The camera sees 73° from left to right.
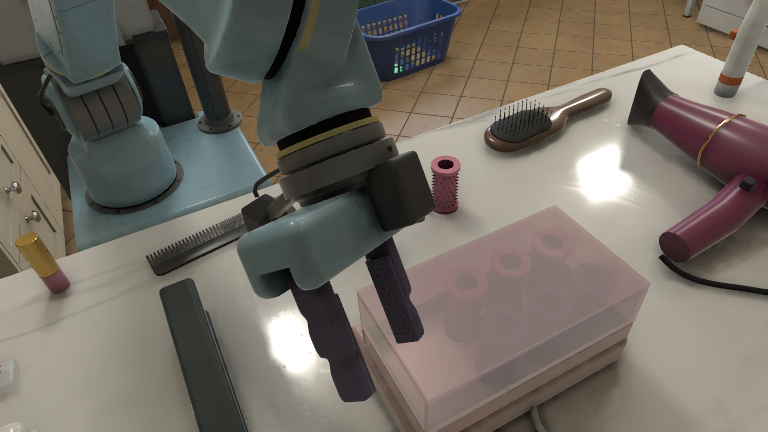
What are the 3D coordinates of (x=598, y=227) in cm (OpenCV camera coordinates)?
(24.4, 1.3, 59.5)

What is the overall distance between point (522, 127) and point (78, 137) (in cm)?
66.2

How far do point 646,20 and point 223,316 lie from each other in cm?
333.6

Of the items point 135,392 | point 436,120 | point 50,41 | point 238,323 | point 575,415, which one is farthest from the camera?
point 436,120

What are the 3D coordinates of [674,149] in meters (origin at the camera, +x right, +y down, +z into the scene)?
(0.387, -0.089, 0.696)

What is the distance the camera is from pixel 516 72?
2707 millimetres

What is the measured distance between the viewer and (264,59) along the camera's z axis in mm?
263

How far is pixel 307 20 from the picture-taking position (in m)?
0.26

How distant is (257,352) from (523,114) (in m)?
0.48

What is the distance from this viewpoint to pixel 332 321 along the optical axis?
0.824 ft

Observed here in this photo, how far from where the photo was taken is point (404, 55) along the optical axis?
2639mm

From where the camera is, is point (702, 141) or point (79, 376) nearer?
point (79, 376)

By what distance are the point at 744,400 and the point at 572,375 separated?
0.15 metres

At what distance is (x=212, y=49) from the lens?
269 mm

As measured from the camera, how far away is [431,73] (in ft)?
9.03

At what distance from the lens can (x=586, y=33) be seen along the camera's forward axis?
3.01m

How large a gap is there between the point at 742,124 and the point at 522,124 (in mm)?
252

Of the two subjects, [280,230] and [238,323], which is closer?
[280,230]

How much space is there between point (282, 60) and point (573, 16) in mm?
3365

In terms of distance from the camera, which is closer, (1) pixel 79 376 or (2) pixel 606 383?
(2) pixel 606 383

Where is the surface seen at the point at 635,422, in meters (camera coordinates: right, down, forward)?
(0.205, 0.169, 0.426)

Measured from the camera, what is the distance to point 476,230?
0.60 meters

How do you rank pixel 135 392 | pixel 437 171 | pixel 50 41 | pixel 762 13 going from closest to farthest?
pixel 135 392
pixel 437 171
pixel 50 41
pixel 762 13
